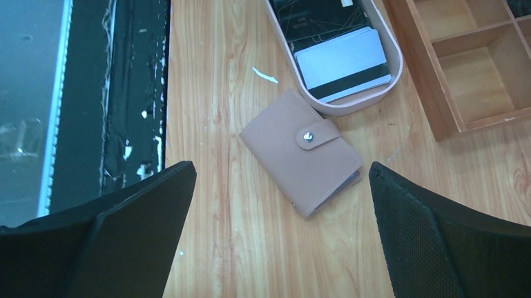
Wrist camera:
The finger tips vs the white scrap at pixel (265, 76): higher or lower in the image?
lower
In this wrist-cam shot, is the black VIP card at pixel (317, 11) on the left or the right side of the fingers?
right
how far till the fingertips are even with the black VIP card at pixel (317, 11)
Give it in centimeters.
21.7 cm
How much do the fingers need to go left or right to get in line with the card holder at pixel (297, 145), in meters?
right: 0.013 m
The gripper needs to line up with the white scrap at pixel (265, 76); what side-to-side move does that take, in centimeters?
left: 2.2 cm
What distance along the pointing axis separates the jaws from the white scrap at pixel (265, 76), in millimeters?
178 mm
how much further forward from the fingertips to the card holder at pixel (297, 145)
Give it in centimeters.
9.5 cm
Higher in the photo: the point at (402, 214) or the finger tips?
the finger tips
